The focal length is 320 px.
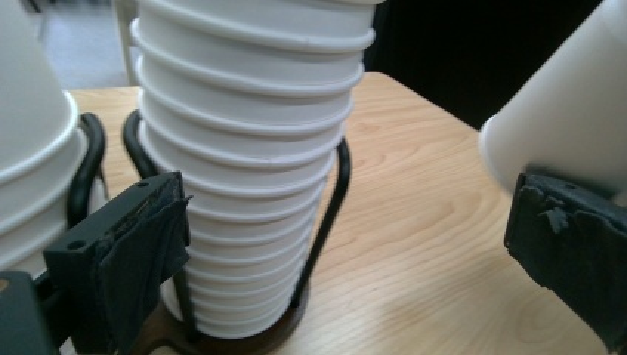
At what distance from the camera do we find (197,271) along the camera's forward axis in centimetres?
15.0

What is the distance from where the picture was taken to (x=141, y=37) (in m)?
0.102

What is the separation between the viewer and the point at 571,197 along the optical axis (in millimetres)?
72

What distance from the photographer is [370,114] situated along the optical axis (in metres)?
0.501

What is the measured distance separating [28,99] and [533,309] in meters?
0.338

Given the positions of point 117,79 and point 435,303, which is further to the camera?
point 117,79

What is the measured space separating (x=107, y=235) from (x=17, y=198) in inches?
2.33

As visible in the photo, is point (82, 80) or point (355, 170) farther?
point (82, 80)

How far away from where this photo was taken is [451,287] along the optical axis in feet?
0.859

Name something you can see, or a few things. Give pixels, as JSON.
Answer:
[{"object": "black wire holder", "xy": [330, 215]}]

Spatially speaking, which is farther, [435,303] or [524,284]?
[524,284]

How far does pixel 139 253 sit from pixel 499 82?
1341 millimetres

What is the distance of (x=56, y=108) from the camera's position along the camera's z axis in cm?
10.4

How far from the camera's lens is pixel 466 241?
12.16 inches

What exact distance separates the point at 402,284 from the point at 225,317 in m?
0.146

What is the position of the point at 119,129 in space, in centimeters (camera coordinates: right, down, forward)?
(-21.4, -5.3, 35.3)

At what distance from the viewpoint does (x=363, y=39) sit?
0.108 metres

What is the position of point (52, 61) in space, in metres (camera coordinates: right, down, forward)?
(-1.548, -0.691, 1.898)
